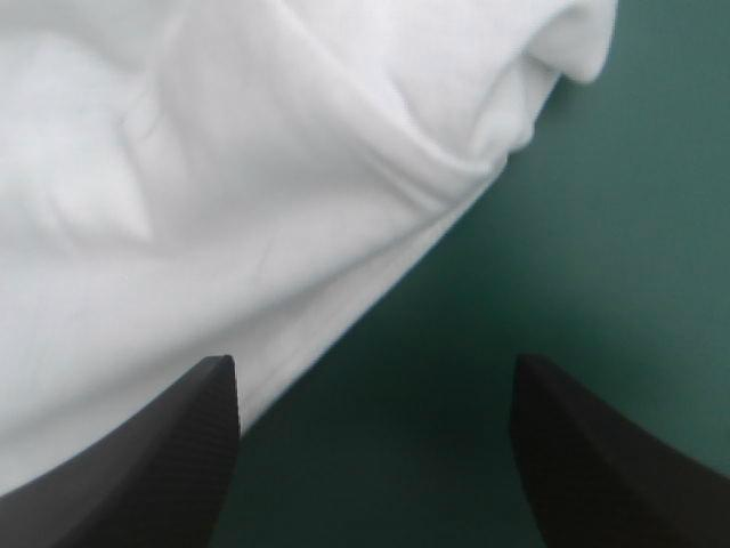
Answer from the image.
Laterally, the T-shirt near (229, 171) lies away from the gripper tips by 3 cm to the left.
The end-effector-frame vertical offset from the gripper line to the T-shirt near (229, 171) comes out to 4 cm up.
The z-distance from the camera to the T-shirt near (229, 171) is 13 cm.
